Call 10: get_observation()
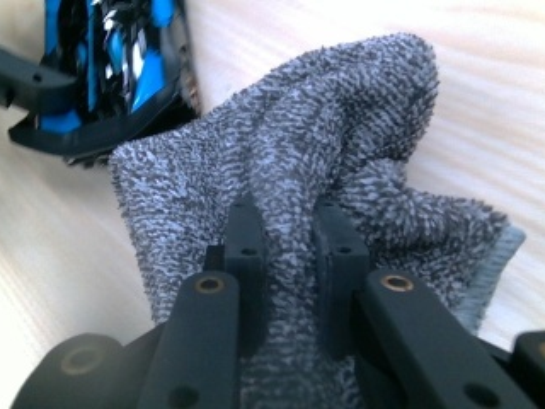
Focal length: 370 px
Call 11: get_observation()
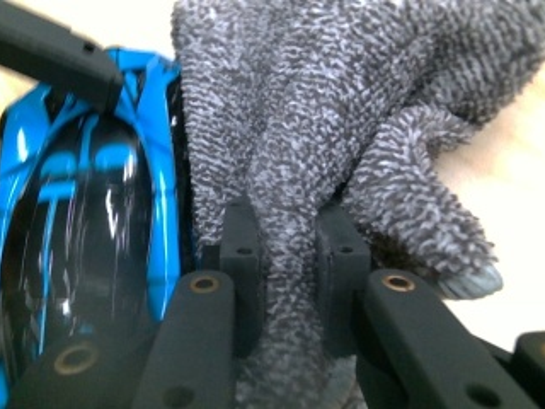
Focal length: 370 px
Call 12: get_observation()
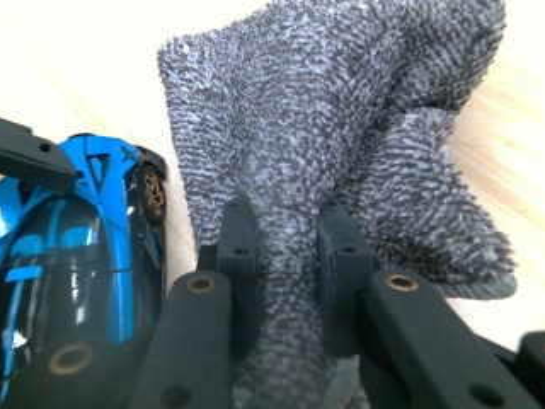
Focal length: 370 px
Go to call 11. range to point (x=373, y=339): 0.064 metres
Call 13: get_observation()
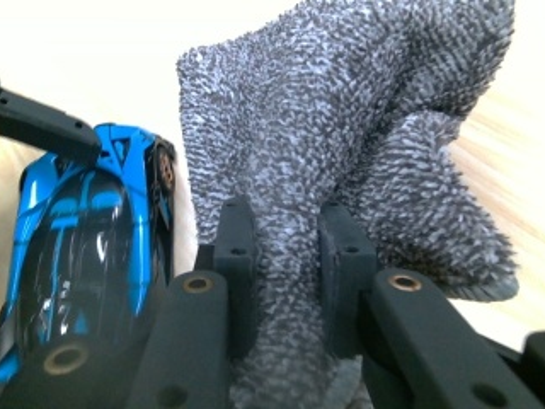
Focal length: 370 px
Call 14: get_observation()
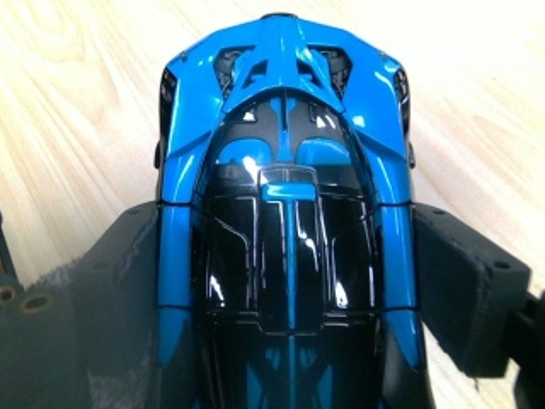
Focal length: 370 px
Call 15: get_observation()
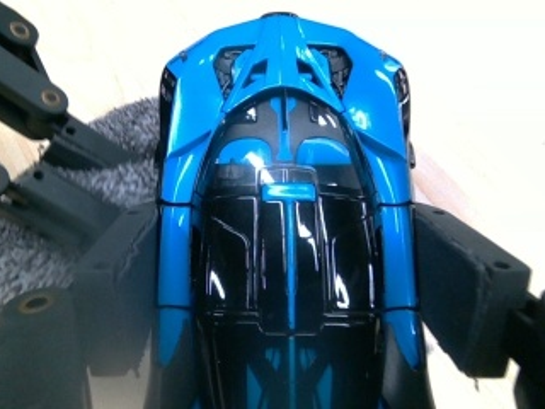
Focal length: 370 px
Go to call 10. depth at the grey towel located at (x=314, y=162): 0.093 metres
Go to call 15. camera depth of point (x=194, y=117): 0.085 metres
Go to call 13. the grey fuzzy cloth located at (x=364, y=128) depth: 0.085 metres
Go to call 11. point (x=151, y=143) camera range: 0.109 metres
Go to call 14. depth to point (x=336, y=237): 0.079 metres
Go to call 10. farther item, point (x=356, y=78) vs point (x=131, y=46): Point (x=131, y=46)
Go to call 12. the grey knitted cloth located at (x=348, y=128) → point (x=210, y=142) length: 0.040 metres
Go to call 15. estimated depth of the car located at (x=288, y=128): 0.084 metres
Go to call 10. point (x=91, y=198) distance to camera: 0.155 metres
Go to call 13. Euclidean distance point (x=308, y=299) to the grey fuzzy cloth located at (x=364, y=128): 0.040 metres
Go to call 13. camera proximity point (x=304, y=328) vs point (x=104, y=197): Point (x=304, y=328)
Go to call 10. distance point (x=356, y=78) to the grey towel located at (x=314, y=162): 0.025 metres
